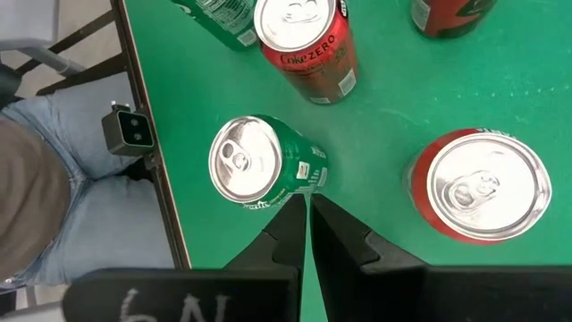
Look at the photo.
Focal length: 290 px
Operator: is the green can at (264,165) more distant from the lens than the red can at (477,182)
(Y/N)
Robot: Y
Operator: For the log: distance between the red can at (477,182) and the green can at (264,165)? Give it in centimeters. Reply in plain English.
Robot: The Euclidean distance from the red can at (477,182) to the green can at (264,165) measures 11.8 cm.
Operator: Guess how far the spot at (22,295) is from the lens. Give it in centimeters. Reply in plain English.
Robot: The distance from the camera to the spot at (22,295) is 141.1 cm.
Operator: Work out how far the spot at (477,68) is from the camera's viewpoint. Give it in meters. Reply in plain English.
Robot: Relative to the camera, the spot at (477,68) sits at a depth of 0.257 m.
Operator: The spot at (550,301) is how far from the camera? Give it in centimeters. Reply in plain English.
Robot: Measured from the camera, the spot at (550,301) is 3.6 cm away.
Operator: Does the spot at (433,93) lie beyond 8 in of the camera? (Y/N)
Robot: Y
